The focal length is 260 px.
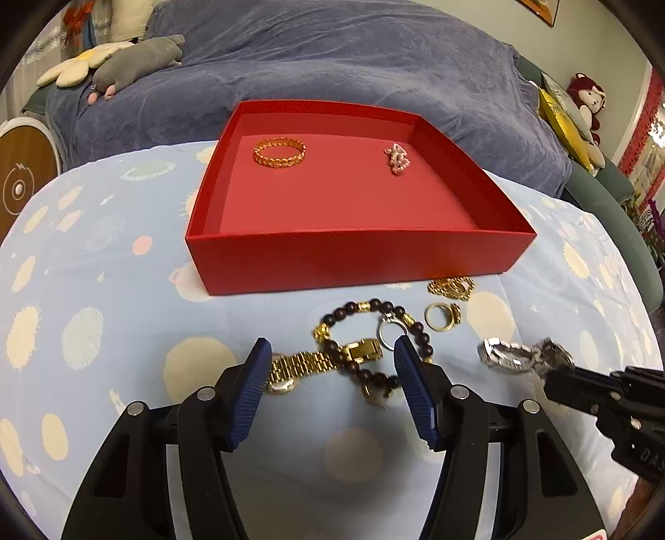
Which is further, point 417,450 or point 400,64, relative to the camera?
point 400,64

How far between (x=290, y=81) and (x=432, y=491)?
32.94 inches

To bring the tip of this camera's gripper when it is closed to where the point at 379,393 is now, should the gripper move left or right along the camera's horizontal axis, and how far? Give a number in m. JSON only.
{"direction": "right", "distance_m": 0.025}

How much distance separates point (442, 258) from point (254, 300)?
0.122 metres

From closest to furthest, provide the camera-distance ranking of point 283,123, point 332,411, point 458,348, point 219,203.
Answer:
point 332,411 → point 458,348 → point 219,203 → point 283,123

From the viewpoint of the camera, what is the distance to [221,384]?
0.270 ft

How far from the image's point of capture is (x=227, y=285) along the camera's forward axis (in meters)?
0.139

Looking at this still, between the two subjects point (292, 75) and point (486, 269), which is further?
point (292, 75)

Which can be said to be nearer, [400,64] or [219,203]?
[219,203]

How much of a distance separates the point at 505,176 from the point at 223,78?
3.343ft

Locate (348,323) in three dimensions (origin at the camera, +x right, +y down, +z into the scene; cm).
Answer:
(0.8, 2.6, 15.2)

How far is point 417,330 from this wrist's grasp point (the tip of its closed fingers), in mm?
57

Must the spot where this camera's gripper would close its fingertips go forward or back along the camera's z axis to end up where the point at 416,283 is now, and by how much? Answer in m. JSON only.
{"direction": "forward", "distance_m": 0.047}

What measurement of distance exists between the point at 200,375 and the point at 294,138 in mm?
279

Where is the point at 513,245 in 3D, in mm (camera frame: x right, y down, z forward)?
(138, -26, 163)

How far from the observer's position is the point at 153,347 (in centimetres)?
12.1

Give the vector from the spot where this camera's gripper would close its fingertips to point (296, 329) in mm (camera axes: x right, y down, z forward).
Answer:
(-21, -6, 14)

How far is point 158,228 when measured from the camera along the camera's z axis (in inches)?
6.77

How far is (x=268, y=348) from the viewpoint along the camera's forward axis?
0.369 ft

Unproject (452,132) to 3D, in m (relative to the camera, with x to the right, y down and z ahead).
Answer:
(0.384, -0.478, 0.672)

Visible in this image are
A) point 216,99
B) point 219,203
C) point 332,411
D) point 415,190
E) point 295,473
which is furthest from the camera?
point 216,99

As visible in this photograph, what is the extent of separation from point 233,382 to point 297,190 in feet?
0.584

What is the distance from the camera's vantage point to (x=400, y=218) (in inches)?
8.56

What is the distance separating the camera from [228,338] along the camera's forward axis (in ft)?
0.440

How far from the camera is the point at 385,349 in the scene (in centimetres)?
14.5

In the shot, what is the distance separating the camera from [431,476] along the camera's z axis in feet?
0.333

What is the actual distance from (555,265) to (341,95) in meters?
0.673
